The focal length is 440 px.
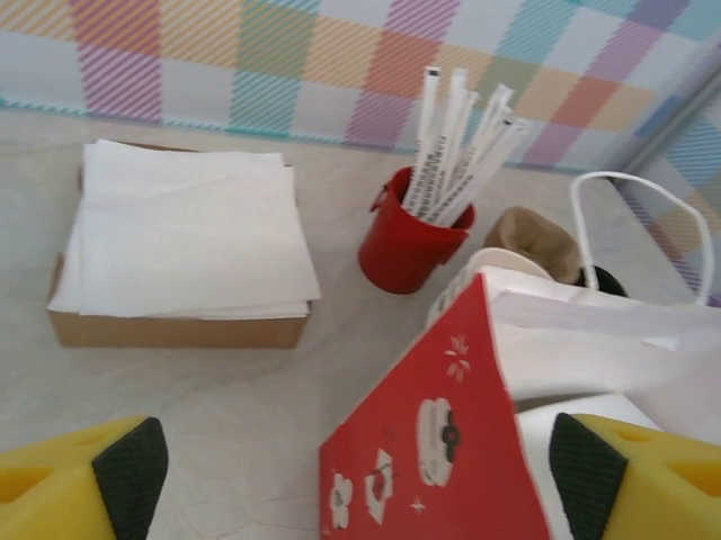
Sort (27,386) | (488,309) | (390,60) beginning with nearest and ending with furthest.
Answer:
1. (488,309)
2. (27,386)
3. (390,60)

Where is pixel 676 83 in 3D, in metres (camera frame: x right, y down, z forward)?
(0.556, -0.324, 0.755)

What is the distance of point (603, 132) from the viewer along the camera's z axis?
0.811m

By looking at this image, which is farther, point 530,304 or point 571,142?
point 571,142

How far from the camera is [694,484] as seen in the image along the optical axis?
6.9cm

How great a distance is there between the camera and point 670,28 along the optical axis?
0.660 metres

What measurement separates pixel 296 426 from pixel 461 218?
0.278 metres

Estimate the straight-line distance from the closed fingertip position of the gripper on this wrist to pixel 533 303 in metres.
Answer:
0.151

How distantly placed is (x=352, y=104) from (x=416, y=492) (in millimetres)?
554

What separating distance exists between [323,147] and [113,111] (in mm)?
281

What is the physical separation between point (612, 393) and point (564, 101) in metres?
0.569

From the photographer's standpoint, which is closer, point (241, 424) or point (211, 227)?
point (241, 424)

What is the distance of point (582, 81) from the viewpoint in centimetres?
70.2

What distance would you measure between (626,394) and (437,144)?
0.942ft

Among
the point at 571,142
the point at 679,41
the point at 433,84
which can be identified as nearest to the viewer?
the point at 433,84

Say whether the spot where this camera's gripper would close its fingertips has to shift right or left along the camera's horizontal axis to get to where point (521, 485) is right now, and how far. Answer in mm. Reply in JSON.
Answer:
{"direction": "right", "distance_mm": 55}

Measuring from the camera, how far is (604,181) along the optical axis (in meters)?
0.865

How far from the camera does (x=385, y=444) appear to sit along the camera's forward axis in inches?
10.08

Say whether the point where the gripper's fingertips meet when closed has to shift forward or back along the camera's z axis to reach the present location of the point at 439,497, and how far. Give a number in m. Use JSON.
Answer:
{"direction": "forward", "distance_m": 0.101}

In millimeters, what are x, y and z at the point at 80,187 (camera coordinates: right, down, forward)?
(-256, -79, 410)

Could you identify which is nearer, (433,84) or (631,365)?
(631,365)

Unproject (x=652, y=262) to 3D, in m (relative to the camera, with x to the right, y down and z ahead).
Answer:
(0.505, -0.015, 0.740)

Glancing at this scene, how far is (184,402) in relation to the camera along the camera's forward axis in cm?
37.6

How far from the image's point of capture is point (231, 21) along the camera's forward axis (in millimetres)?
514

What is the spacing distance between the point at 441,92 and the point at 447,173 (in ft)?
0.808

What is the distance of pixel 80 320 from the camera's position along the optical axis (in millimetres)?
341

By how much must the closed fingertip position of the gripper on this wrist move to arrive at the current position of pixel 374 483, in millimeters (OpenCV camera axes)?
(11, 91, 170)
